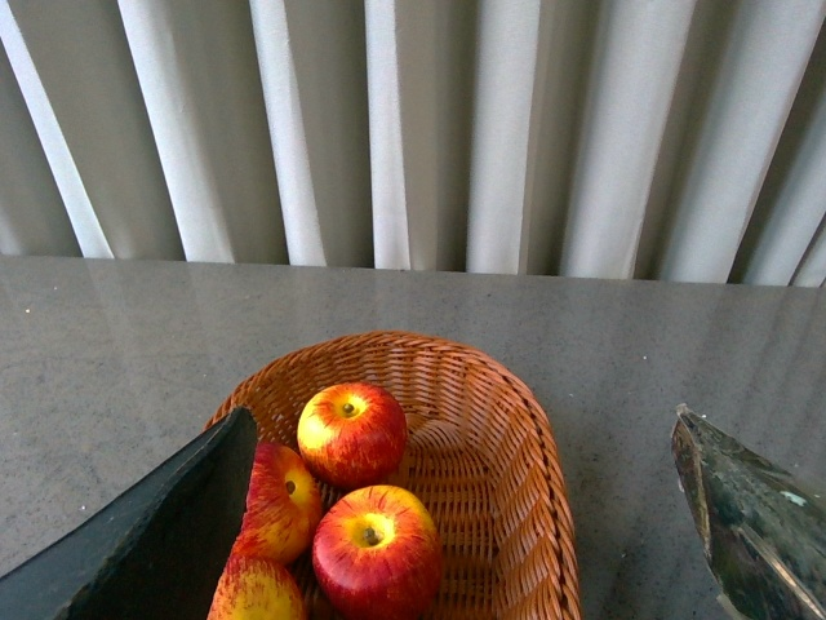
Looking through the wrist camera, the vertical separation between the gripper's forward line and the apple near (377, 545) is 16cm down.
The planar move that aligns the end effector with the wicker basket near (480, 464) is 4cm right and 22cm down.
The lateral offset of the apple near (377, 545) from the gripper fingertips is 3cm left.
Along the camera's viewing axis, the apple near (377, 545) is 26cm out.
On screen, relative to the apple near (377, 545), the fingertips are higher.
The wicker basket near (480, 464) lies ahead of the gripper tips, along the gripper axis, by 20cm.
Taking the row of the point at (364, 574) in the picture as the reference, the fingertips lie above it.
